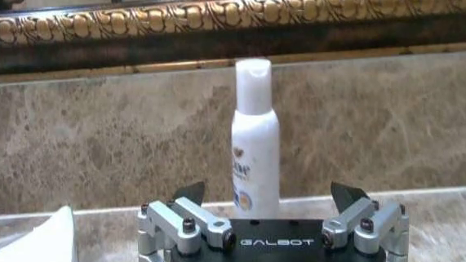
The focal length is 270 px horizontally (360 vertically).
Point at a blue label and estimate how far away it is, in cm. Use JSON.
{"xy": [243, 200], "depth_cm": 20.7}
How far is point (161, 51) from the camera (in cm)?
28.9
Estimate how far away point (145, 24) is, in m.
0.280
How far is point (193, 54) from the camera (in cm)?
29.1
